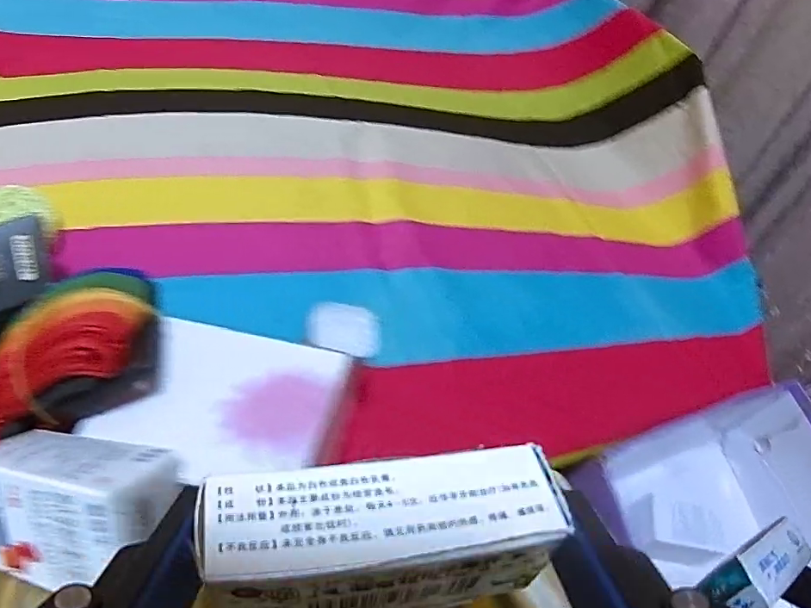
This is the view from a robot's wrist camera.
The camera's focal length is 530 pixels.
With the gripper camera view in mind, would the pink blot be wider than 1.8 inches? Nope.
For the rainbow-striped cloth at <273, 100> to reach the pink blot, which depth direction relative to the camera is needed: farther or closer? Closer.
Which way must the rainbow-striped cloth at <273, 100> move to be centred horizontally in the photo, right or left? Right.
In the displayed image, does the rainbow-striped cloth at <273, 100> lie down or up relative to the pink blot? Up.
With the wrist camera held in place, toward which side should the pink blot be moved to centre it horizontally in the image? Right.
